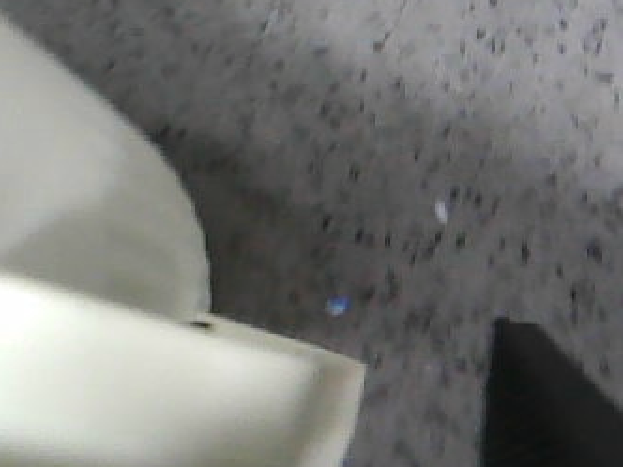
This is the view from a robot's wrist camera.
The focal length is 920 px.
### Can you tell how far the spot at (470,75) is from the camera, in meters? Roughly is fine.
0.16 m

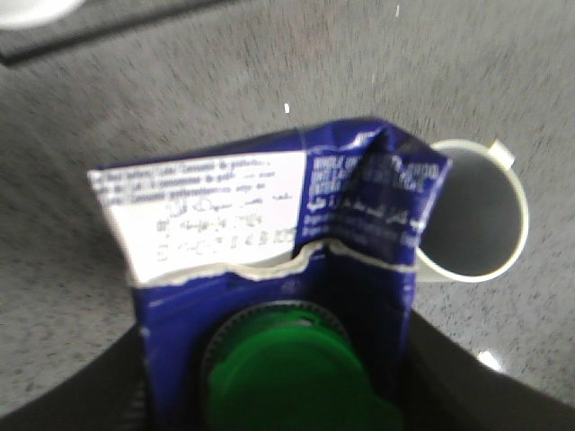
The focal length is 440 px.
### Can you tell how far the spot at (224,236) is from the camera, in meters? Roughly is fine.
0.08 m

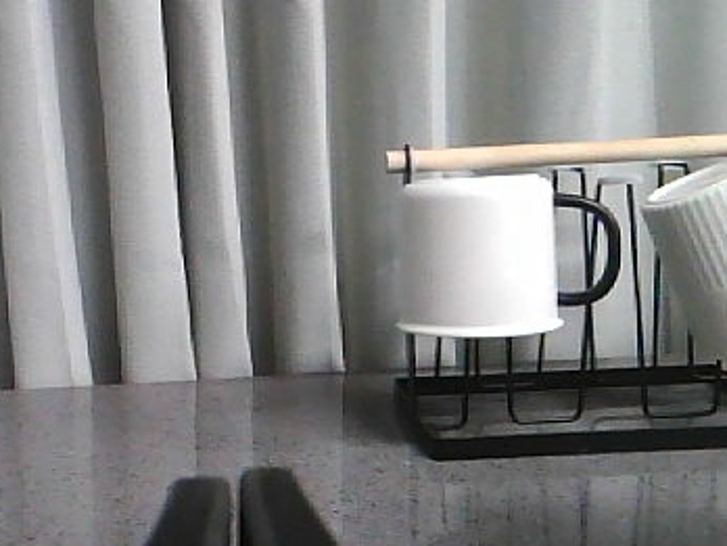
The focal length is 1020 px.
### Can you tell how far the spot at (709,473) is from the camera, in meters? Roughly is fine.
0.59 m

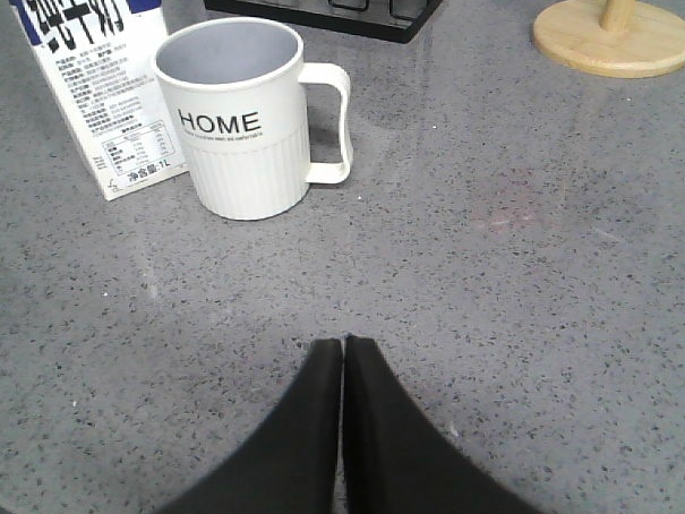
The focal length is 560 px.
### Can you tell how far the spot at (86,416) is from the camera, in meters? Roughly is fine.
0.26 m

